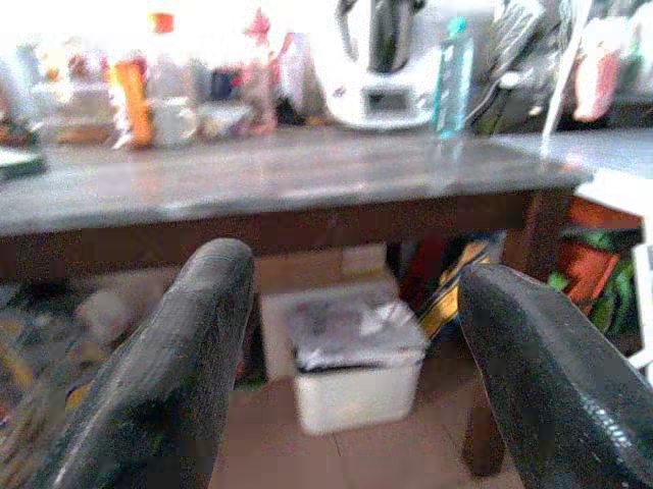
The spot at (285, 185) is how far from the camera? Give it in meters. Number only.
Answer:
0.548
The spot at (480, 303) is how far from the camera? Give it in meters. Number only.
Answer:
0.094
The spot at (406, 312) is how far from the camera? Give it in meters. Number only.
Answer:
1.064
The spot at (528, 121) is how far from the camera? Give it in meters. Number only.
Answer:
1.038
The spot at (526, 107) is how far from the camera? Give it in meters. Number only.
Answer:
1.035
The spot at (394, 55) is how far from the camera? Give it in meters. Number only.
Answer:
0.942
